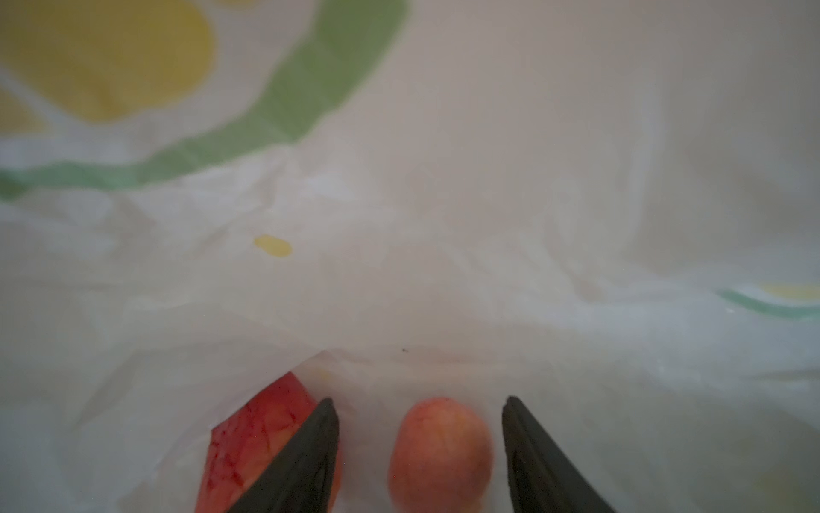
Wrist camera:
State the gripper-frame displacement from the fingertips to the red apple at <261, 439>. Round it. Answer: 5 cm to the left, 1 cm down and 0 cm forward.
